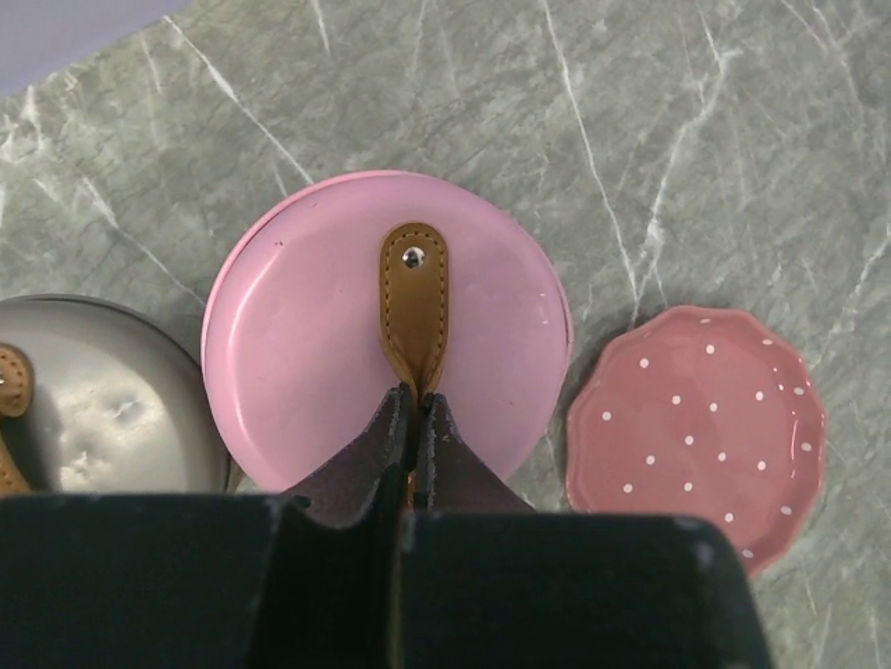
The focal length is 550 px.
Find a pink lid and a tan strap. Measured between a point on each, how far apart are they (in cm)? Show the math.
Pink lid: at (298, 375), depth ≈ 14.8 cm
Tan strap: at (412, 251), depth ≈ 14.4 cm
Difference in the image plane ≈ 4.5 cm
Depth difference = 14.8 − 14.4 = 0.4 cm
Distance = √(difference in the image plane² + depth difference²) = √(4.5² + 0.4²) = 4.5 cm
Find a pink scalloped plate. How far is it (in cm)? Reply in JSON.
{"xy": [698, 418], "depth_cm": 37.6}
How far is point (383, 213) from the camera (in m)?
0.14
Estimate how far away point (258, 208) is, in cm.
32.7
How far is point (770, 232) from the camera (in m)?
0.40
